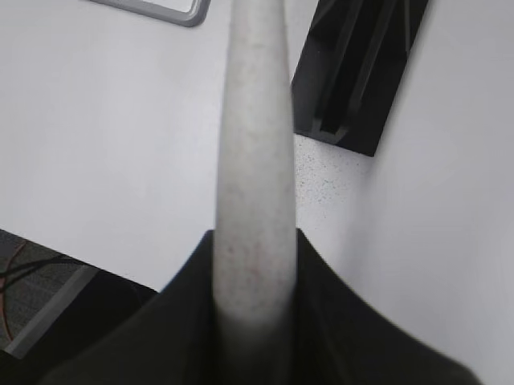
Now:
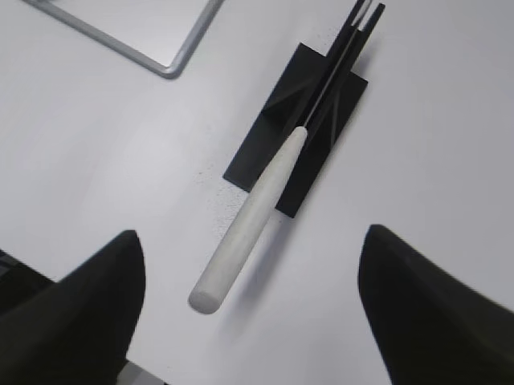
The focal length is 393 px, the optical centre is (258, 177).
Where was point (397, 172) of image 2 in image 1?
[505, 63]
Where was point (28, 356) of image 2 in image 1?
on the gripper
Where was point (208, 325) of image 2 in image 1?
hidden
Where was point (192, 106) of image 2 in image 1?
[225, 51]
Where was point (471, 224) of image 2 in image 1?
out of view
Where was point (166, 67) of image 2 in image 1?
[186, 13]
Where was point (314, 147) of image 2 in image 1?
[385, 60]
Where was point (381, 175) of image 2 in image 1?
[484, 72]
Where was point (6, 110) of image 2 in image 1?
[39, 111]
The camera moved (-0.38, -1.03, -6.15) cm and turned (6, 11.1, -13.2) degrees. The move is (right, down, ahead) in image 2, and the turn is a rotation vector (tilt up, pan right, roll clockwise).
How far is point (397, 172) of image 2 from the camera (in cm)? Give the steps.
Match in image 1: (505, 63)
Lens distortion: small
Corrected for the turn = (505, 63) rotated by (-6, -11.1, 13.2) degrees = (419, 159)
Shift in x = 419 - 397 = 22 px
Pixels from centre = 419 - 258 = 161 px
Depth = (focal length * move right - pixels from centre * move ahead) / shift = (393 * (-0.38) - 161 * (-6.15)) / 22 = (-149.34 - (-990.15)) / 22 = 840.81 / 22 = 38.2 cm
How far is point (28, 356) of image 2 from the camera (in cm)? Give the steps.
Match in image 1: it moves with the camera, so can't triangulate
Depth by eye ~ 6.3 cm
